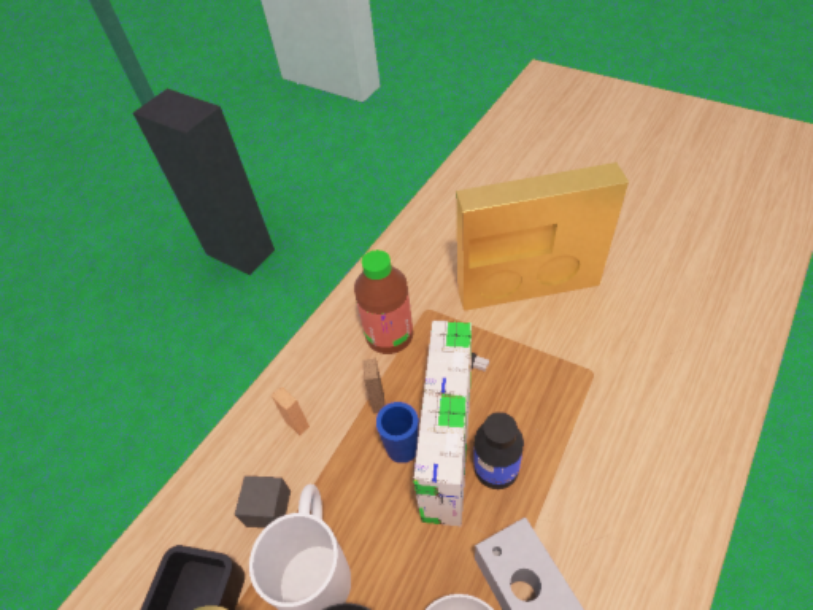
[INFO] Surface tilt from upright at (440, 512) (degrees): 0
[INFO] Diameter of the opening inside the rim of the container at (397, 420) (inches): 1.2
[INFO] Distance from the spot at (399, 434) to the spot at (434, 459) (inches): 5.3
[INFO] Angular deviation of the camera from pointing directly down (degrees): 38
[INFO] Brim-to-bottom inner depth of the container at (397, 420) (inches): 2.3
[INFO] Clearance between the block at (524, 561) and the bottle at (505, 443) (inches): 1.7
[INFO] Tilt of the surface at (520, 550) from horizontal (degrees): 0
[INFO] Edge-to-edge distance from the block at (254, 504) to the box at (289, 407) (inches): 2.4
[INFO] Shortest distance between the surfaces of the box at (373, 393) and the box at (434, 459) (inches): 2.0
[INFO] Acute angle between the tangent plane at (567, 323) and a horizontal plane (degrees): 0
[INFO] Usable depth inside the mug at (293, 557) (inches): 3.2
